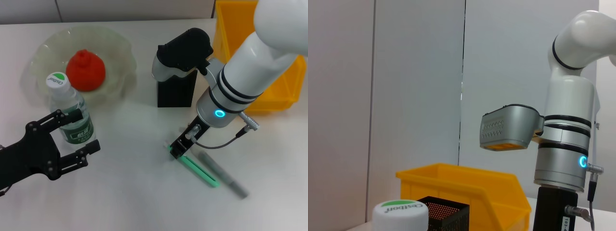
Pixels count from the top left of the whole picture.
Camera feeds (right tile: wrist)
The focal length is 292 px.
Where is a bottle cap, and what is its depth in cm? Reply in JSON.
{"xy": [400, 213], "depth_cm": 16.2}
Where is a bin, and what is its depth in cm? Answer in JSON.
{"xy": [467, 188], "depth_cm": 46.5}
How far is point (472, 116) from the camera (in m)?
0.972
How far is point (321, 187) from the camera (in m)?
0.523
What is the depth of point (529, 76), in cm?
90.2
